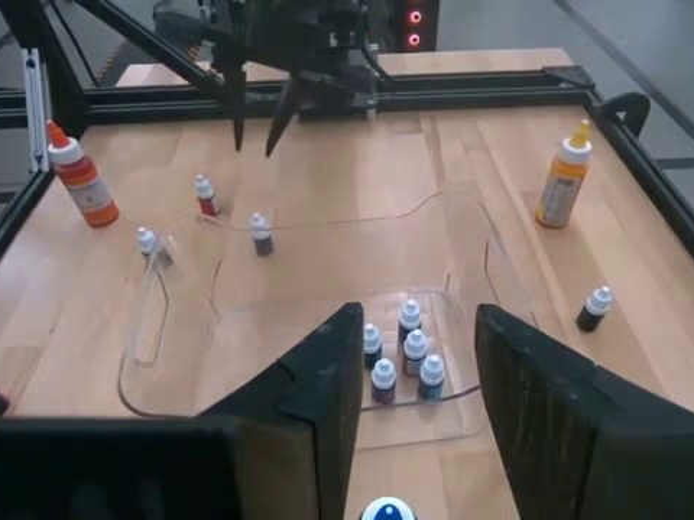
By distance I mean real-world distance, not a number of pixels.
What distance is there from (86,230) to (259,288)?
222 mm

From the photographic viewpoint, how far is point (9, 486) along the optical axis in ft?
0.126

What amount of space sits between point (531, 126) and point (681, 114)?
2349 mm

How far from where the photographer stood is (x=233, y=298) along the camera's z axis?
1.486 ft

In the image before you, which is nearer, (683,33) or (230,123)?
(230,123)

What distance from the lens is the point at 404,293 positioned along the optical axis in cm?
44.7

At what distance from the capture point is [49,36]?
1.955ft

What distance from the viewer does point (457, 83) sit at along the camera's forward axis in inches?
27.48

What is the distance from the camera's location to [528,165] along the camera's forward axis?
0.580 meters

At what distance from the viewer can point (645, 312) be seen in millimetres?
414

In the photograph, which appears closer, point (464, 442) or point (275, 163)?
point (464, 442)

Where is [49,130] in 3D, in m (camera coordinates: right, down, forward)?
(-0.283, -0.124, 0.462)

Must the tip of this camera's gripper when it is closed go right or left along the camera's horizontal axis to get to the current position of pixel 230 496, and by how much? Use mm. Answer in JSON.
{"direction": "left", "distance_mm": 26}

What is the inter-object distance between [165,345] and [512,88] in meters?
0.588

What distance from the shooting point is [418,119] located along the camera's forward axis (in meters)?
0.664

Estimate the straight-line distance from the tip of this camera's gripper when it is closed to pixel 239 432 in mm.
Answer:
73

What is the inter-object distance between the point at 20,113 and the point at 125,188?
24.2cm

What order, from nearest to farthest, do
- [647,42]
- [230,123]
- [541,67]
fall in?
[230,123]
[541,67]
[647,42]

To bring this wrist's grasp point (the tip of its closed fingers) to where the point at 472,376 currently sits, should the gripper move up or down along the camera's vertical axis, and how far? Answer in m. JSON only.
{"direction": "down", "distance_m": 0.077}

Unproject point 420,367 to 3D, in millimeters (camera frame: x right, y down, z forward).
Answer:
(60, 88, 379)

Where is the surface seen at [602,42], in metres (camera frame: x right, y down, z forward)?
(1.696, -1.445, 2.998)

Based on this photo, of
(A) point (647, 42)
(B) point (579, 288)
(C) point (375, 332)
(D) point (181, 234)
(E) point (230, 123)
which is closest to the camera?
(C) point (375, 332)

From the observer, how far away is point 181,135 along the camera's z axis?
658 millimetres

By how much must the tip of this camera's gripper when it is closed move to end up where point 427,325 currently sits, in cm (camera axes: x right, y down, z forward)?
(5.6, 4.0, 31.1)

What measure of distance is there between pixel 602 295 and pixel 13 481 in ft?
1.396

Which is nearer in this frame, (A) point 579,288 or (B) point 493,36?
(A) point 579,288

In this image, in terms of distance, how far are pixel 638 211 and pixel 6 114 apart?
2.722 feet
